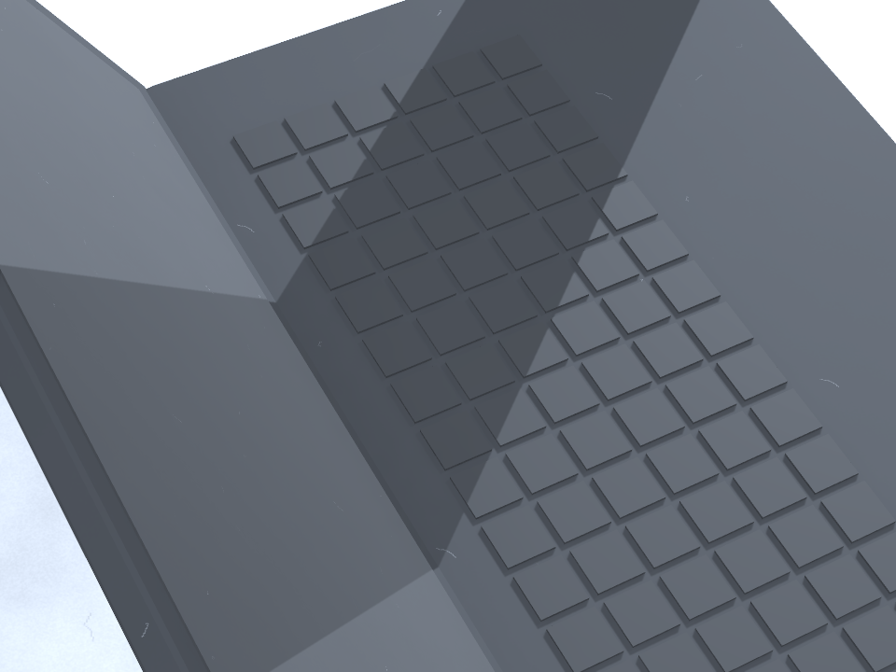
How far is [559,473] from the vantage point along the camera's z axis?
603mm

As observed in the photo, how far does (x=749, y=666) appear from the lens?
56.9 centimetres

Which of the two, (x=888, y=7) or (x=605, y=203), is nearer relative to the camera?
(x=605, y=203)

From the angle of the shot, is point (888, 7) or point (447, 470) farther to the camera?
point (888, 7)

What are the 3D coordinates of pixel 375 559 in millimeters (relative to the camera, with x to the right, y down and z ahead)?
(-19, 58, 528)

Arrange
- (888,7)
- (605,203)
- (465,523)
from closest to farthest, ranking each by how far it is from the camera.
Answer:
(465,523)
(605,203)
(888,7)

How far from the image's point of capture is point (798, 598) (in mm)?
582

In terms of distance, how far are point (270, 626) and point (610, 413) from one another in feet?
0.721

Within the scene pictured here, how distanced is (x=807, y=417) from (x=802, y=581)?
5.8 centimetres

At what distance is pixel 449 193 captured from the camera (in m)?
0.668

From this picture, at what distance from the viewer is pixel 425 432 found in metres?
0.610

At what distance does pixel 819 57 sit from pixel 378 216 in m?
0.176

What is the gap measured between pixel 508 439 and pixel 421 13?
0.604 ft

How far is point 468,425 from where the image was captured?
2.009 ft

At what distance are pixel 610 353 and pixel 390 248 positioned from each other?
8.0cm

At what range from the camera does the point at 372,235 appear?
0.655 m

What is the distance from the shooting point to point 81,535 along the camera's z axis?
386 millimetres

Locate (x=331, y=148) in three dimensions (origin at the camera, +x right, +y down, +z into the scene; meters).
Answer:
(-0.039, -0.063, 0.677)

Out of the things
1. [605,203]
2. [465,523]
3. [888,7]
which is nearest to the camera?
[465,523]

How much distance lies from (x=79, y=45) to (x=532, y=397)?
183mm

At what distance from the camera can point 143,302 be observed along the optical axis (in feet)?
1.657

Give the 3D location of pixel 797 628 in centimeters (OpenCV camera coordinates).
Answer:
(10.0, 8.3, 57.6)
